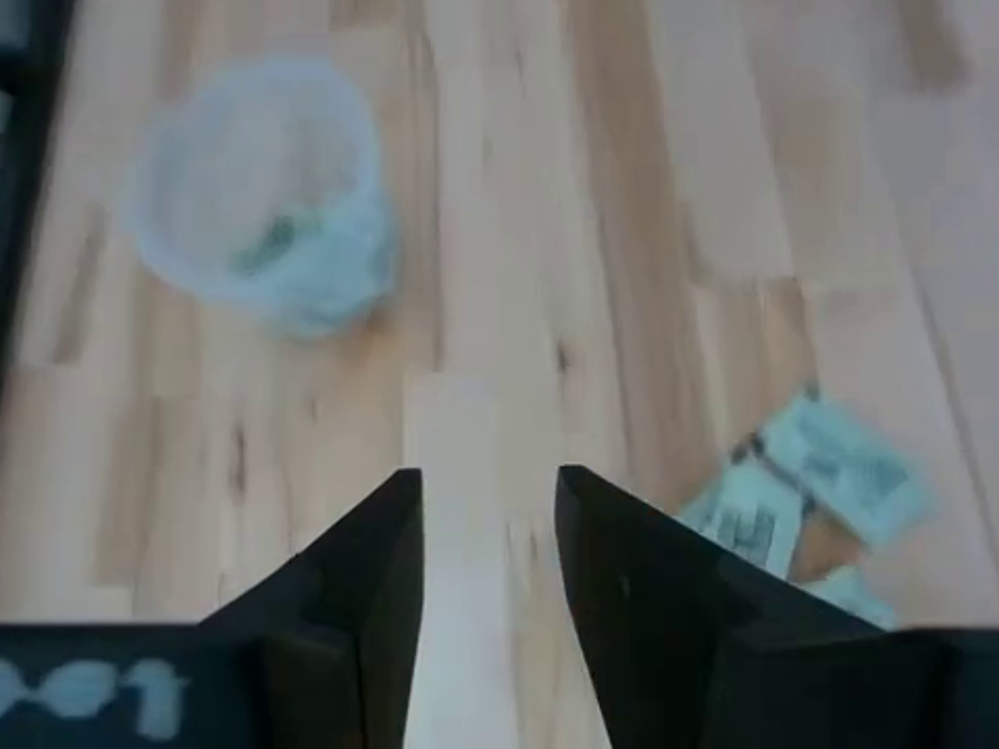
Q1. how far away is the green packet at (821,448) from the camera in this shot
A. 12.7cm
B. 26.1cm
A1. B. 26.1cm

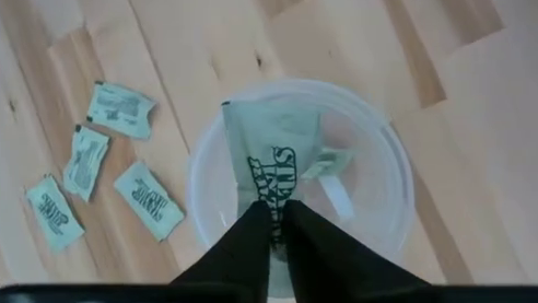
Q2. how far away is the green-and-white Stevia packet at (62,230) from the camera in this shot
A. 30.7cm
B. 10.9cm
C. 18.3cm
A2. A. 30.7cm

